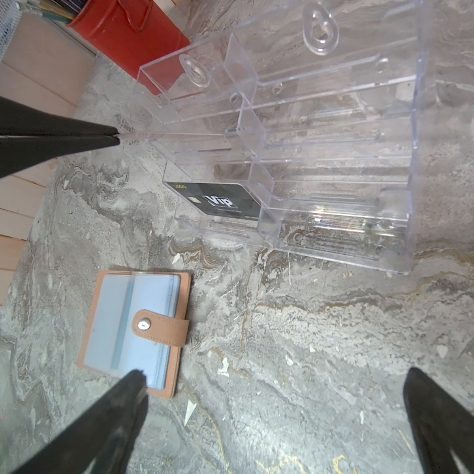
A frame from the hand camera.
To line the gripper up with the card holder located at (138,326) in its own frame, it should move 11.9 centimetres left and 7.9 centimetres down.
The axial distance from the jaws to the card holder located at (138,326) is 10.5 centimetres.
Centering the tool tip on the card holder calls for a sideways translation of 11.9 centimetres left.
